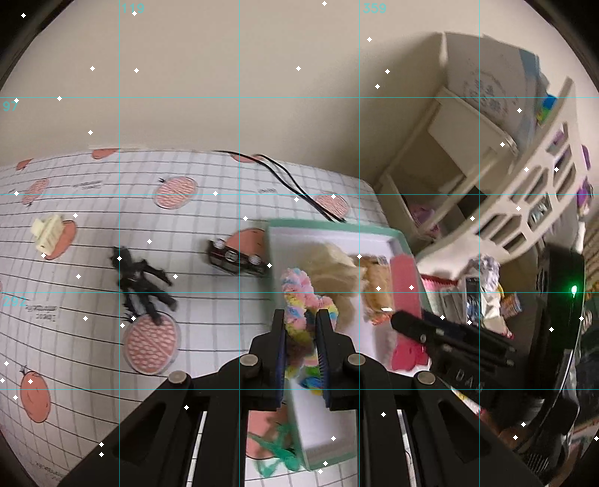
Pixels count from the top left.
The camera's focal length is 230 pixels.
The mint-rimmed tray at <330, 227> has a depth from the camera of 32.7 cm.
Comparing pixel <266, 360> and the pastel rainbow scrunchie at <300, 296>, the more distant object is the pastel rainbow scrunchie at <300, 296>.
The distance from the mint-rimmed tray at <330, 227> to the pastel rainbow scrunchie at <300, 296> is 23.0 cm.
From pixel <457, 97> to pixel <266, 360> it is 52.9 cm.
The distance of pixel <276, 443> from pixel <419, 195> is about 67.7 cm.
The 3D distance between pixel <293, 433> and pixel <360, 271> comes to 19.7 cm.
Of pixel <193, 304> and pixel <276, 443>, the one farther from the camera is pixel <193, 304>.
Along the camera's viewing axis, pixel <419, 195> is 59.9 cm out.
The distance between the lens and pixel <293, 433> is 18.1 cm.
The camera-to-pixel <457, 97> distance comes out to 29.1 cm.
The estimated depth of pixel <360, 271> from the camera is 26.7 cm.
